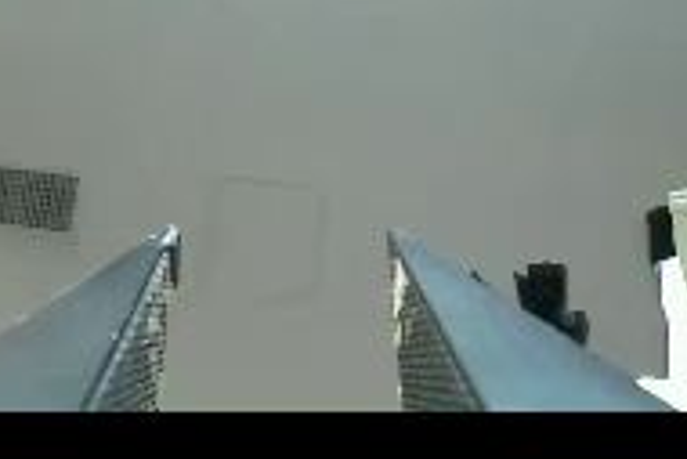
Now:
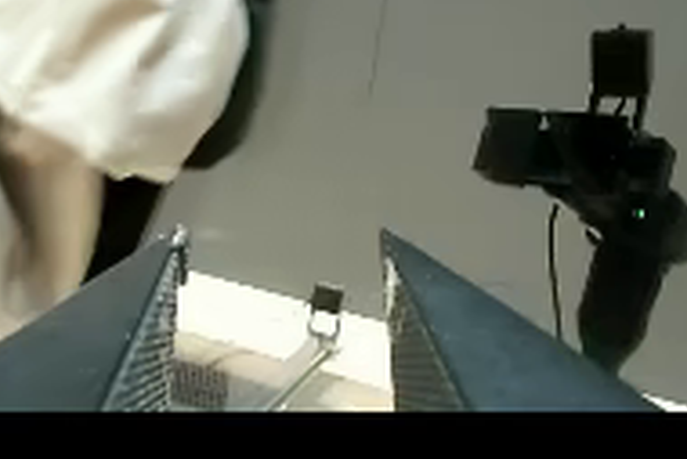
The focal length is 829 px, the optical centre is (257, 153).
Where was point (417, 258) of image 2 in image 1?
on the gripper
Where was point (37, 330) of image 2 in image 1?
on the gripper
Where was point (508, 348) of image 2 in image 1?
on the gripper
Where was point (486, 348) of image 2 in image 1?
on the gripper
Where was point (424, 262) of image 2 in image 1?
on the gripper
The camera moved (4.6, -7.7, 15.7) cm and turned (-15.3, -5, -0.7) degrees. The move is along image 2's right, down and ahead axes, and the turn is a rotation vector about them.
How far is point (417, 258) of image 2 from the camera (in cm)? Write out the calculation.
In image 1: it moves with the camera, so can't triangulate
Estimated depth ≈ 14.8 cm
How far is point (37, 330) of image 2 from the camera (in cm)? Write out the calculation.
In image 1: it moves with the camera, so can't triangulate
Estimated depth ≈ 11.9 cm
